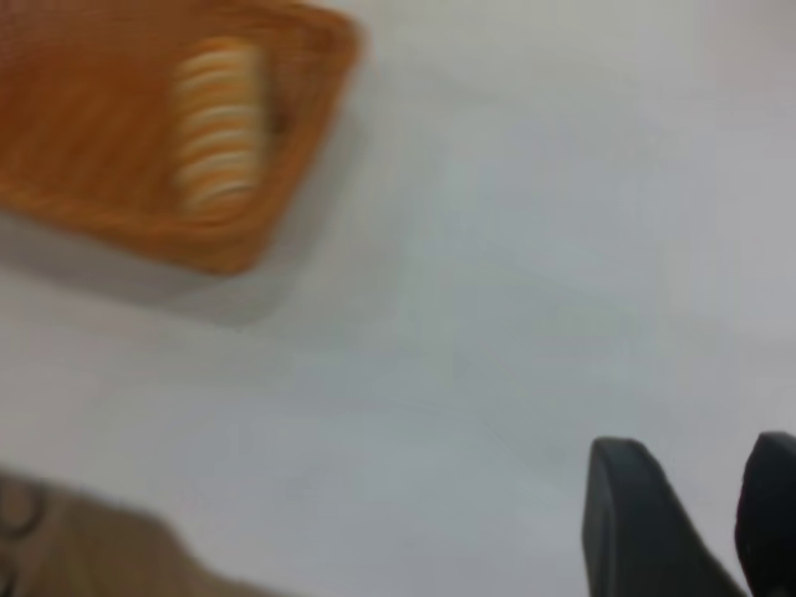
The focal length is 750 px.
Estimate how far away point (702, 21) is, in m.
0.649
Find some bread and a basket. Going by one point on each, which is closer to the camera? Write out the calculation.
Bread: pixel (223, 123), depth ≈ 48.6 cm
Basket: pixel (87, 144), depth ≈ 54.4 cm
Comparison: 48.6 < 54.4
Closer: bread
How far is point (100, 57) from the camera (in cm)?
56.7
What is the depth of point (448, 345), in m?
0.479
